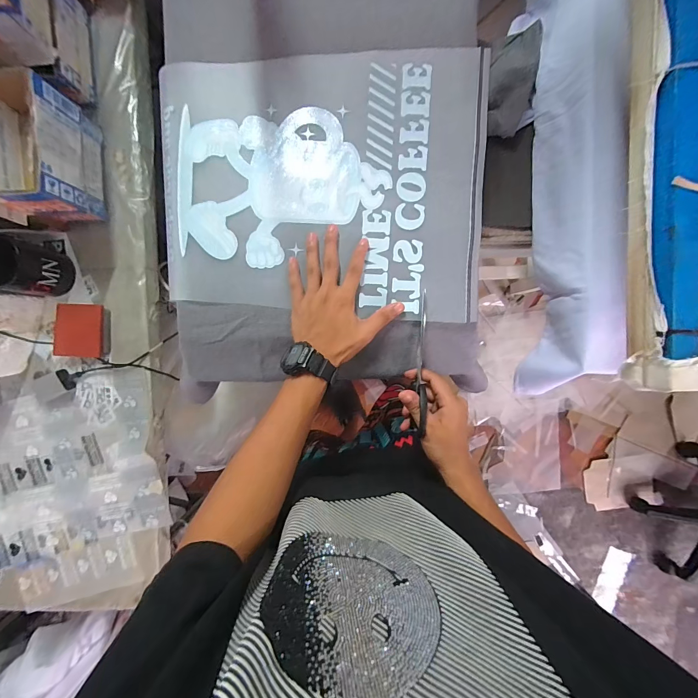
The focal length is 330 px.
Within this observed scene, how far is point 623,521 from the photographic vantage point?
52.52 inches

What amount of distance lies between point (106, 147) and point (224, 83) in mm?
293

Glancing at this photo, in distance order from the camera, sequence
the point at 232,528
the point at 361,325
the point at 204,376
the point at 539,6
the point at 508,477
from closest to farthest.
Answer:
the point at 232,528 < the point at 361,325 < the point at 204,376 < the point at 539,6 < the point at 508,477

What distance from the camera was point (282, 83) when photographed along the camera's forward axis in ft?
1.384

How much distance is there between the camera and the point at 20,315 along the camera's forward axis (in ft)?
1.769

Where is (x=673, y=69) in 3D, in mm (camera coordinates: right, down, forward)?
(303, -261, 304)

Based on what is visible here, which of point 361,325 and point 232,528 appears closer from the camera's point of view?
point 232,528

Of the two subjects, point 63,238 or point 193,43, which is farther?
point 63,238

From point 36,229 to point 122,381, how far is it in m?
0.288

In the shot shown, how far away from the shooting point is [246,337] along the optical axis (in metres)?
0.439

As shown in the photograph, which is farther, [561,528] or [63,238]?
[561,528]

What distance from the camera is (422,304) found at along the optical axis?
42.6 centimetres

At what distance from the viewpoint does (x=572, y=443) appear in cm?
132.8

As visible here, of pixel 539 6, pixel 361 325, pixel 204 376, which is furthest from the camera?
pixel 539 6

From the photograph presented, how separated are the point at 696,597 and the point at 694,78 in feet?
6.564

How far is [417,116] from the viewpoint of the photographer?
0.423 meters

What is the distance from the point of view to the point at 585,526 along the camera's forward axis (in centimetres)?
133.7

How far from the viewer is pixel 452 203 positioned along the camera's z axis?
1.395 feet

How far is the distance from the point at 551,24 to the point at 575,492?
148.4 centimetres

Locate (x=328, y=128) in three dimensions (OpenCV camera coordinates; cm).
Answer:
(-2.7, -28.8, 42.5)

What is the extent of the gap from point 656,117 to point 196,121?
1.688 feet

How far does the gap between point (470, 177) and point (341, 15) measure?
0.892 ft

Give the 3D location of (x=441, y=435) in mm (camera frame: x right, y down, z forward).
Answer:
(111, 105, 392)
